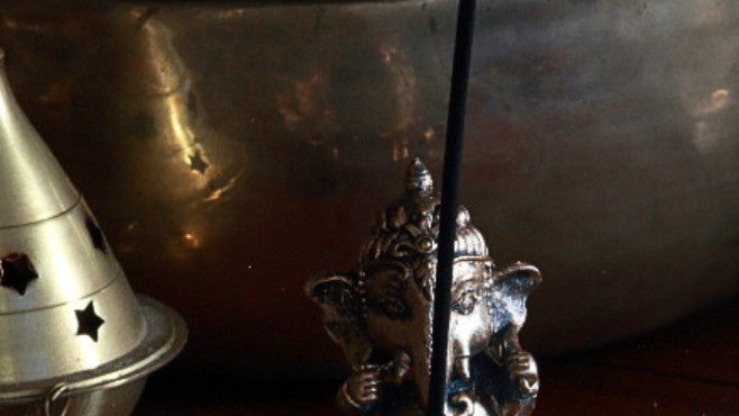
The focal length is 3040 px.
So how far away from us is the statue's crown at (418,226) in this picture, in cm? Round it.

Close to 53 centimetres.

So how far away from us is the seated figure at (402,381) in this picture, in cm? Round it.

Close to 54 centimetres.

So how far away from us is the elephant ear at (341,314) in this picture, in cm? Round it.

Close to 55 centimetres.

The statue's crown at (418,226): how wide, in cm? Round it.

About 2 centimetres, judging by the image.

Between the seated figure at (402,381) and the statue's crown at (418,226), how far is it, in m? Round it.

~0.03 metres

